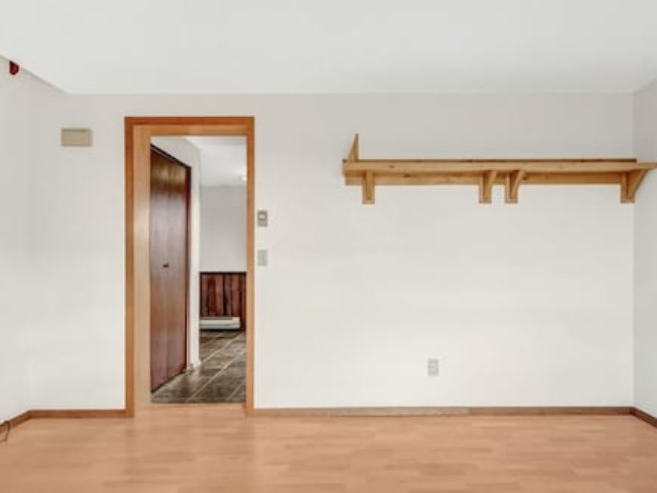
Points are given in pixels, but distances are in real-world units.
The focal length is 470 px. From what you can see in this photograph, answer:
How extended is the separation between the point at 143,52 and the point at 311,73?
97 centimetres

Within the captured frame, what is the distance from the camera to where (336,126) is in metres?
3.40

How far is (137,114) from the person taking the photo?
3.47 m

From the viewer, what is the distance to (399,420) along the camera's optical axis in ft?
10.4

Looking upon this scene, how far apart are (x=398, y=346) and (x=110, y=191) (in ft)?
7.63

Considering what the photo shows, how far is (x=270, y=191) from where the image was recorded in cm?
340

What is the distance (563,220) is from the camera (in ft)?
10.9

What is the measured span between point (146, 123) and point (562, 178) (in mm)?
2978

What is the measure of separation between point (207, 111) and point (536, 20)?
7.23 ft

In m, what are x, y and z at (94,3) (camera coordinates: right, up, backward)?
(-1.05, 1.09, -2.22)

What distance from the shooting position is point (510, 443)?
273 cm

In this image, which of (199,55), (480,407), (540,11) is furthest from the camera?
(480,407)

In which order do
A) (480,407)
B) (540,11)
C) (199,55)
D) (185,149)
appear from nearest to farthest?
(540,11) < (199,55) < (480,407) < (185,149)

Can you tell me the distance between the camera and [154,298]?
399cm

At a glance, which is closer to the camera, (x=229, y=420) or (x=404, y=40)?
(x=404, y=40)

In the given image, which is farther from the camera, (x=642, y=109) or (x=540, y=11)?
(x=642, y=109)

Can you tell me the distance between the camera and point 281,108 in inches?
135

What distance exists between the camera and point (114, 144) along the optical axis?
11.4 feet

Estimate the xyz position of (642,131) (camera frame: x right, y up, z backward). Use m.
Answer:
(2.19, 0.80, -3.22)

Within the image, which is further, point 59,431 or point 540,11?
point 59,431

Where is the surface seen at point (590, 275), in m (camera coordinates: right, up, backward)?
(1.88, -0.21, -3.28)

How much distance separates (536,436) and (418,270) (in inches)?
51.2

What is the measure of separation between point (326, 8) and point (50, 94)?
7.62ft
